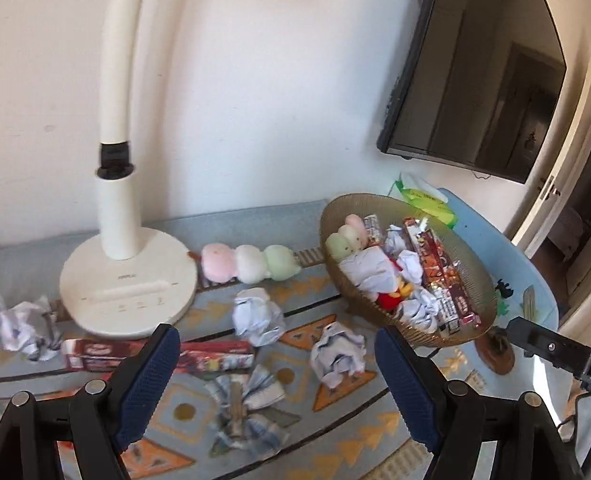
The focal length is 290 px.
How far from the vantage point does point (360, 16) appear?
1.029 feet

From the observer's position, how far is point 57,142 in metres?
0.228

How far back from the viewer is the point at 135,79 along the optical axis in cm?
24.1

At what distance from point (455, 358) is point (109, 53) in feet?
1.623

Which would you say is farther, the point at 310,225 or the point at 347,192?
the point at 347,192

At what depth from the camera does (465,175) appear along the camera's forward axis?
0.765m

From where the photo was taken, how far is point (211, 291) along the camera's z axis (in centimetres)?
30.8

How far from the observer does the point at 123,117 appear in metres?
0.207

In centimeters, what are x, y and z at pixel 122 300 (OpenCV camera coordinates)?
(-16.9, 5.9, 24.4)

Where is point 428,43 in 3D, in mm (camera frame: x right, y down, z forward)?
(171, -245, 274)

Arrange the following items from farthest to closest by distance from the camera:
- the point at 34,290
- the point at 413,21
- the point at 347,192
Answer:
the point at 347,192 → the point at 413,21 → the point at 34,290

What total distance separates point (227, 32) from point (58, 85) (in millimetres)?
193

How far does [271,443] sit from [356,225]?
0.287 metres

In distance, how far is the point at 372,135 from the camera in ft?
1.566

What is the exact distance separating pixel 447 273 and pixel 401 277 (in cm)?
7.4

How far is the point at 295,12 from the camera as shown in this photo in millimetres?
275
